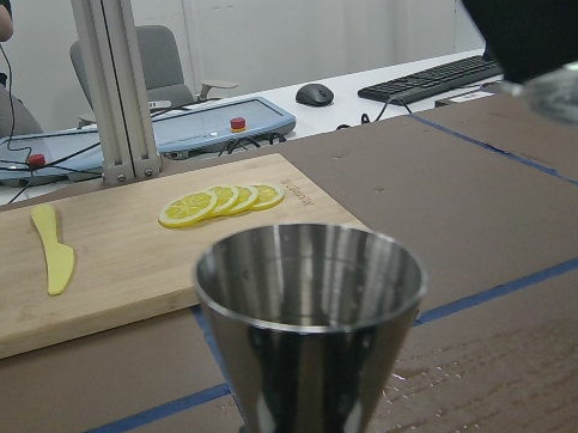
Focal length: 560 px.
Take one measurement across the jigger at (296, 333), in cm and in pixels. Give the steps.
Actual size ≈ 3.9 cm
Edges: (212, 333), (406, 333)
Size in the image = 406 - 212 = 194 px
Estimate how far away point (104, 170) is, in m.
0.651
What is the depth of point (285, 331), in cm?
10.1
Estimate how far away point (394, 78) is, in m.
1.436
